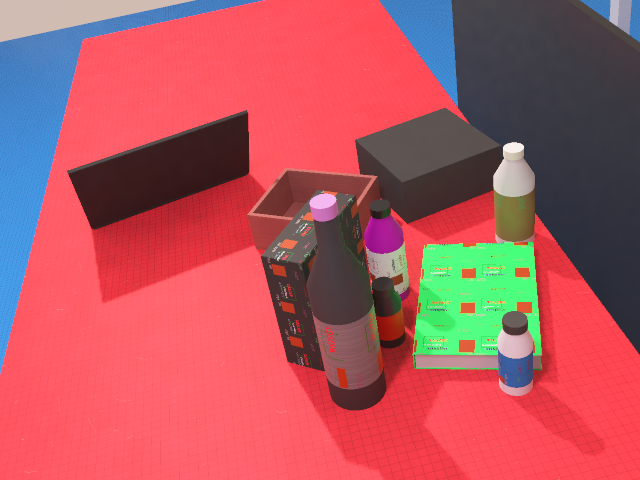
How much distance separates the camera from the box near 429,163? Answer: That's 1.31 m.
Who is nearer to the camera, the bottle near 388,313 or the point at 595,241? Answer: The bottle near 388,313 is closer.
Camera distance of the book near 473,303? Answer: I'd estimate 1.09 m.
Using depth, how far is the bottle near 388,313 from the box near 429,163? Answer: They're about 0.35 m apart.
